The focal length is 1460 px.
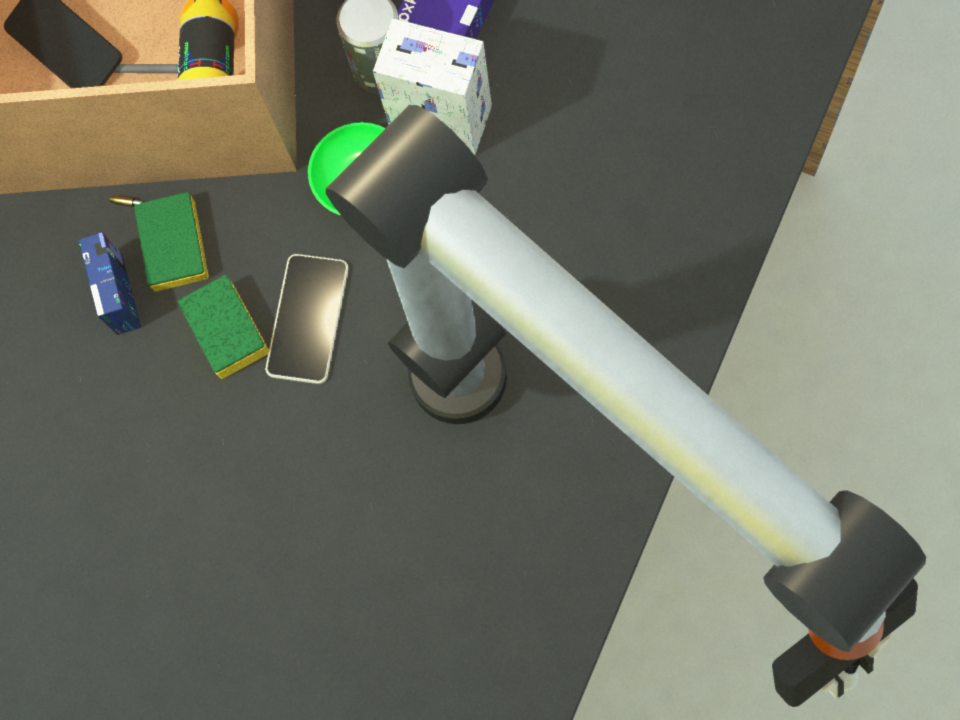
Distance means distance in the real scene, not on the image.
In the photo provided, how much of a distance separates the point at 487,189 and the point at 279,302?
26.2 centimetres

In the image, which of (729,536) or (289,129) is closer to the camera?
(289,129)

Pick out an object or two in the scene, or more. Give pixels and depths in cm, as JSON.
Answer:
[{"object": "can", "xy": [364, 36], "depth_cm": 154.5}, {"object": "box", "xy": [435, 77], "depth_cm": 149.2}]

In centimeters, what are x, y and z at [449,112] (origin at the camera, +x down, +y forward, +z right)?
(-26.1, 153.8, -3.2)

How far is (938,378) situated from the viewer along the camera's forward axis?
2.331 meters

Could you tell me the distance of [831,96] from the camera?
1624 mm

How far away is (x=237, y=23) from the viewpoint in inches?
65.08

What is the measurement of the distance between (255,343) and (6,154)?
1.096 feet

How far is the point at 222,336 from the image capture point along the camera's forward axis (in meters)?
1.560

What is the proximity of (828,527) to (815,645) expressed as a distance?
158 mm

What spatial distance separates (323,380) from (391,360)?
0.250ft

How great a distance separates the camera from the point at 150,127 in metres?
1.513

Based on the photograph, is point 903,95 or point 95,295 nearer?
point 95,295

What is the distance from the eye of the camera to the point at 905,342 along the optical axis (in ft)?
7.711

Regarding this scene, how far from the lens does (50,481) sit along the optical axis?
1562mm

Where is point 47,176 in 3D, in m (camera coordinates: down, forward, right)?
(-0.204, 1.618, -0.480)

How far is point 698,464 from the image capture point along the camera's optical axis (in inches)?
40.05
